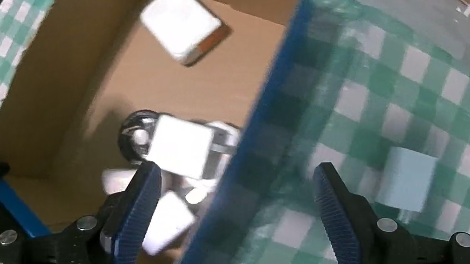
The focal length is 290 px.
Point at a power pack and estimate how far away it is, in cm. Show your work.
Position in the image: (180, 22)
Opposite edges: (161, 46), (204, 3)
Size in pixels = √((204 - 161)² + (46 - 3)²) = 61 px
Real size ≈ 6.8 cm
Depth = focal length · real size / size in pixels = 290 · 6.8 / 61 = 32.3 cm
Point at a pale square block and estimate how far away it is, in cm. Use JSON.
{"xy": [406, 178], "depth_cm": 23.7}
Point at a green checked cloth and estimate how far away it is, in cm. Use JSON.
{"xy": [410, 92], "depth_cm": 27.2}
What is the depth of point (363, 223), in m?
0.07
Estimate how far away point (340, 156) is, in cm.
26.6
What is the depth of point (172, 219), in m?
0.24
